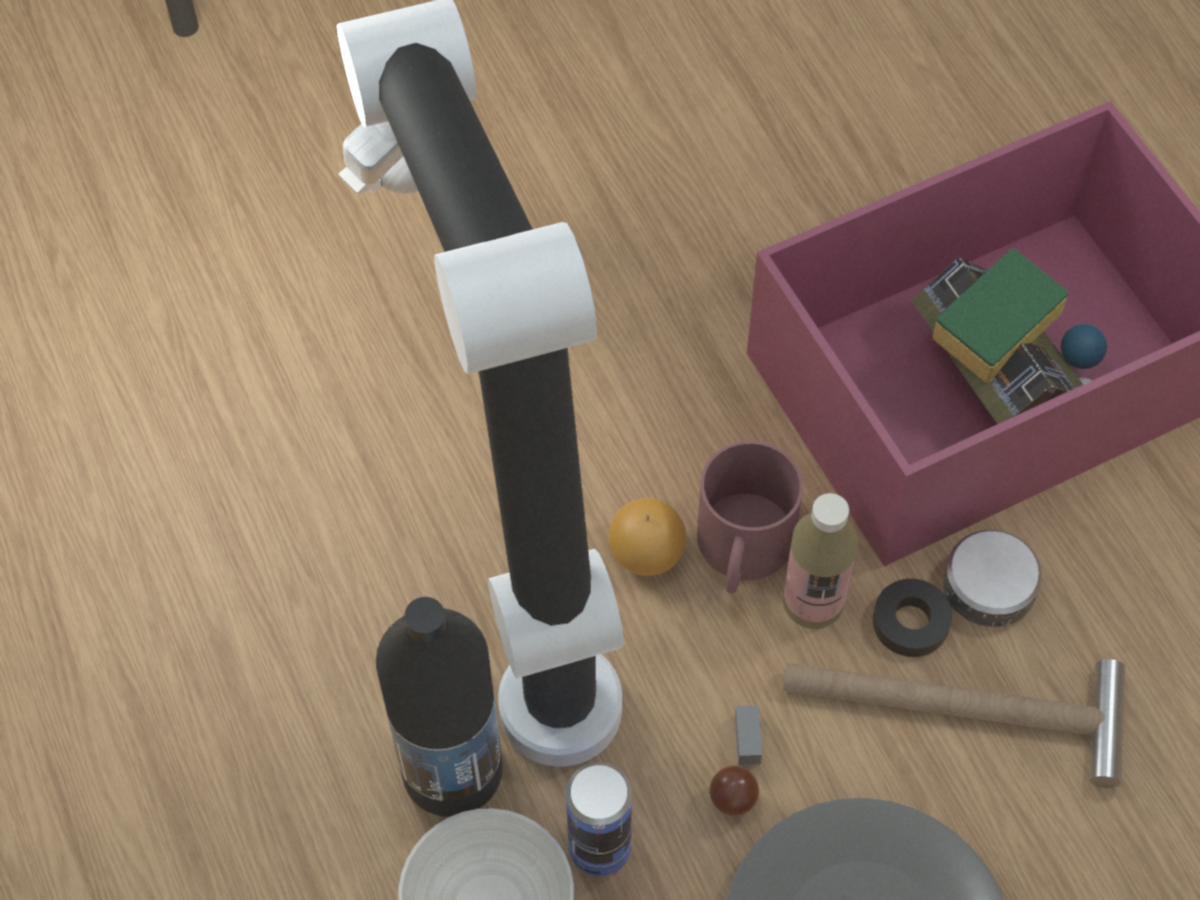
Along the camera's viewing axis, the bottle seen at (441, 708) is 5.3 ft out.
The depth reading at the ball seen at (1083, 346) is 6.4 ft.
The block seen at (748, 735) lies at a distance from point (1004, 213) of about 1.9 ft.
